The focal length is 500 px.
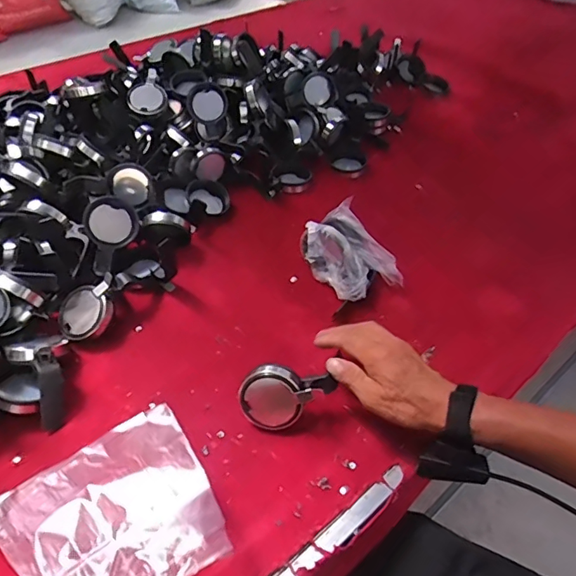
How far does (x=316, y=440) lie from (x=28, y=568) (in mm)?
288

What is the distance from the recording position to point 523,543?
115.2 cm

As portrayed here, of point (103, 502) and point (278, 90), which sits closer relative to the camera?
point (103, 502)

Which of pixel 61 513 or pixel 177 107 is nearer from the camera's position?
pixel 61 513

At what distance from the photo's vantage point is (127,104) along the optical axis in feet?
3.160

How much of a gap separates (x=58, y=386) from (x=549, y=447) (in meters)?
0.511

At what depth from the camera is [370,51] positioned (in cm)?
125.4

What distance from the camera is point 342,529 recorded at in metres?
0.481

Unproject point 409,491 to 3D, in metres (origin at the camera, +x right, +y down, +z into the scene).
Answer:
(0.123, 0.206, 0.492)

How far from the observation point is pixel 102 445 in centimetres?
45.9

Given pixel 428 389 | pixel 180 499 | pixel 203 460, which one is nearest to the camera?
pixel 180 499

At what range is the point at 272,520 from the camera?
489 millimetres

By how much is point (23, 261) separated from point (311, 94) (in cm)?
71.8

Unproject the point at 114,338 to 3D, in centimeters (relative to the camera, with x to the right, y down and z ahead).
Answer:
(-22.5, 6.6, 65.5)

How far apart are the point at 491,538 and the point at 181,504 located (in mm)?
1056

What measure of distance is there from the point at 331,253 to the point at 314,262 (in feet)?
0.138

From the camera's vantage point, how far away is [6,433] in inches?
22.23

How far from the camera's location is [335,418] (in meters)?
0.566

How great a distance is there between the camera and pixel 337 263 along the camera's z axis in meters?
0.705

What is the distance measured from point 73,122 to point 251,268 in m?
0.490

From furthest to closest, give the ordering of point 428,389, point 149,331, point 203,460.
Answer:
point 149,331 > point 203,460 > point 428,389

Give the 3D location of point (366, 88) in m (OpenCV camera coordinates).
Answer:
(0.186, -0.468, 1.161)

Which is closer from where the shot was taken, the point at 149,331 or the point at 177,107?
the point at 149,331
